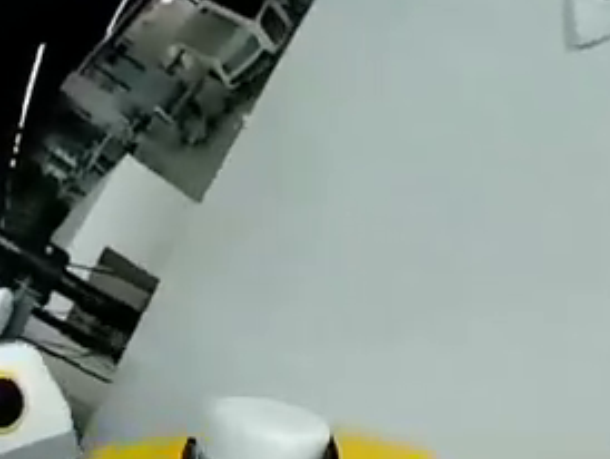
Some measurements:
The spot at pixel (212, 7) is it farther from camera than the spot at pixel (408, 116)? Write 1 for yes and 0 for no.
1
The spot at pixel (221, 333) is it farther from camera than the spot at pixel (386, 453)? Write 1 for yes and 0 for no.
1
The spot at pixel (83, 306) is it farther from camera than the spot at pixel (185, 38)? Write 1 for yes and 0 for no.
0
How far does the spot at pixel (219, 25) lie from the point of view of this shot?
273.9cm
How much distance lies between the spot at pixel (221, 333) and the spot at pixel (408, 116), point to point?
20.0cm
